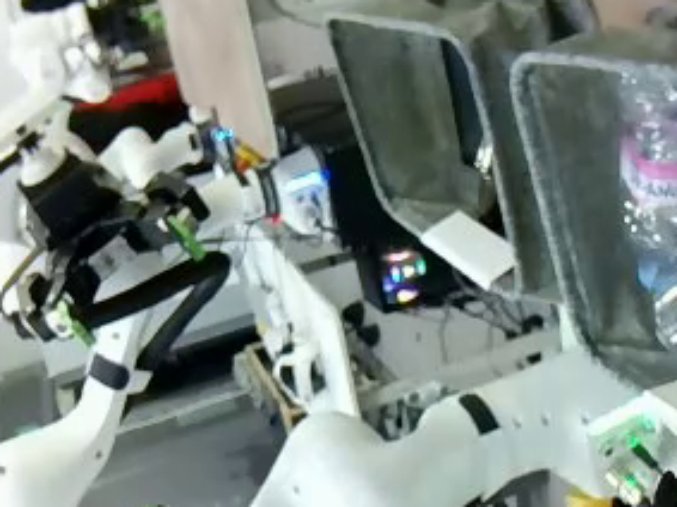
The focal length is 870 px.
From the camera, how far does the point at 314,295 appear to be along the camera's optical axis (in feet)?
6.477

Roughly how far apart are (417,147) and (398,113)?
4.0 cm

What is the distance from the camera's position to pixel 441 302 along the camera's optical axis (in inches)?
100.38

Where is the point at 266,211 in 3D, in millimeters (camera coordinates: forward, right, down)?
(1958, -162, -95)

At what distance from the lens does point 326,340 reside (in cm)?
197.7

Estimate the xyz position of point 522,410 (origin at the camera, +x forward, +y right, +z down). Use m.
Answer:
(0.904, 0.196, 0.166)

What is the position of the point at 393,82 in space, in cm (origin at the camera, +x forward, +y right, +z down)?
(84.4, 5.3, -16.8)

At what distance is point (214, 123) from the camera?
243.0 cm

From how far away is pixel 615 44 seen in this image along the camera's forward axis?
0.451 m

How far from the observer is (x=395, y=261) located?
8.422ft

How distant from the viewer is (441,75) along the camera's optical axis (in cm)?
84.3

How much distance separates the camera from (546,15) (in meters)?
0.626

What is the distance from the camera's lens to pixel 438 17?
0.650 meters
